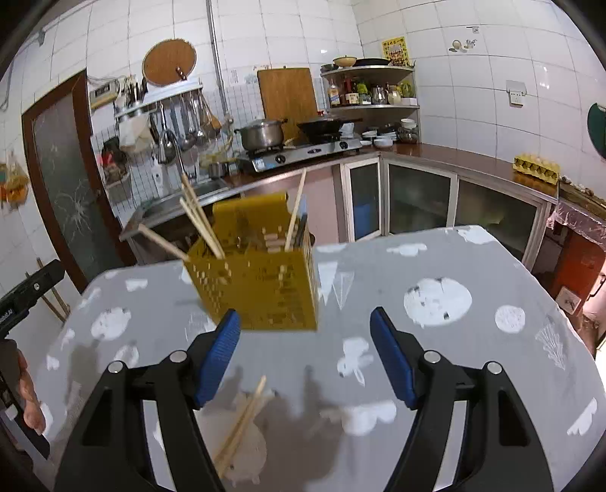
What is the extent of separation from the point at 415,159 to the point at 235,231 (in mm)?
1185

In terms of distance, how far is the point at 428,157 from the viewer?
1.095m

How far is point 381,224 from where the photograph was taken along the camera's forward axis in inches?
63.16

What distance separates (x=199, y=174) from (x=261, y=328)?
1.340m

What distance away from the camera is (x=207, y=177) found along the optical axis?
138.3 centimetres

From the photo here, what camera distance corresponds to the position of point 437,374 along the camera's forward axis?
0.199ft

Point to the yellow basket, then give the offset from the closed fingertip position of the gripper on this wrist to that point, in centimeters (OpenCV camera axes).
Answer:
(261,288), offset (-5.0, 1.0, 13.9)

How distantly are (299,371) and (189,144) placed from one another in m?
1.397

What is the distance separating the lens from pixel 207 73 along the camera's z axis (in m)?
1.120

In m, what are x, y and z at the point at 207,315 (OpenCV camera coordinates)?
(-0.156, 0.109, 0.347)

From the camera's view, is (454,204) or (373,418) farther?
(454,204)

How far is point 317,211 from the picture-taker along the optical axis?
1362 mm

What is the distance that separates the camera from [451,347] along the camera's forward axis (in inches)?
8.96

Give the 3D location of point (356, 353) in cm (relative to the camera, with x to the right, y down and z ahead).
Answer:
(6.3, 12.7, 25.6)

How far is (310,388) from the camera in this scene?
22.7 centimetres

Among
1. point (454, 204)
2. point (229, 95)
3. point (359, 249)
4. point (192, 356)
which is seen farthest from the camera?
point (229, 95)

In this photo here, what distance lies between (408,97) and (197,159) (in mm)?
1606

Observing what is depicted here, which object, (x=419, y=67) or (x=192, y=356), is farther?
(x=419, y=67)
